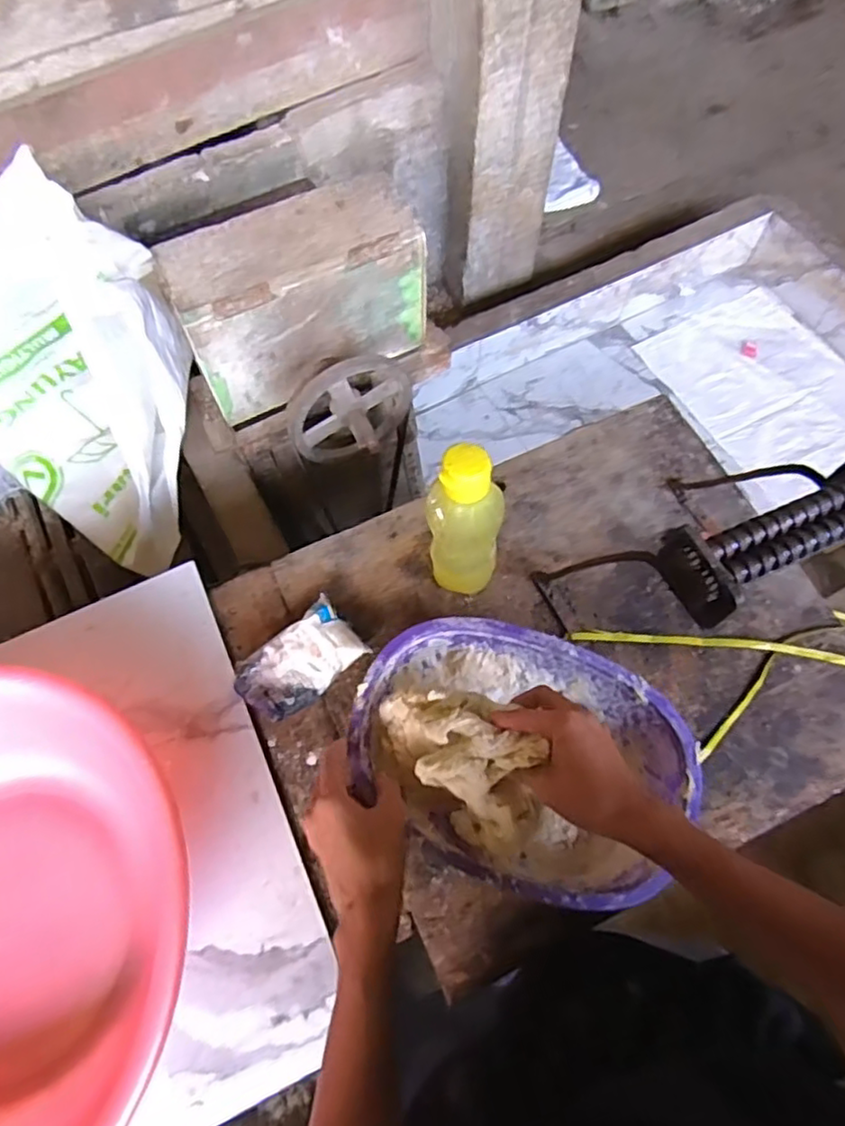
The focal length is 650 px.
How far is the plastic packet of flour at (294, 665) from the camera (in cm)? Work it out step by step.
Edge pixels: (249, 706), (346, 623)
True size ≈ 13.1 cm
Apparent size = sqrt((346 - 249)^2 + (706 - 623)^2) = 128 px
Depth = focal length * true size / apparent size = 650 * 13.1 / 128 = 66.5 cm
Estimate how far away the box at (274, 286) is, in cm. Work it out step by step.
Edge pixels: (187, 339), (425, 237)
True size ≈ 38.2 cm
Apparent size = sqrt((425 - 187)^2 + (339 - 237)^2) = 259 px
Depth = focal length * true size / apparent size = 650 * 38.2 / 259 = 95.9 cm
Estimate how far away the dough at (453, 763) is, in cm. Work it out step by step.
Edge pixels: (380, 705), (537, 821)
True size ≈ 16.7 cm
Apparent size = sqrt((537 - 380)^2 + (821 - 705)^2) = 195 px
Depth = focal length * true size / apparent size = 650 * 16.7 / 195 = 55.7 cm
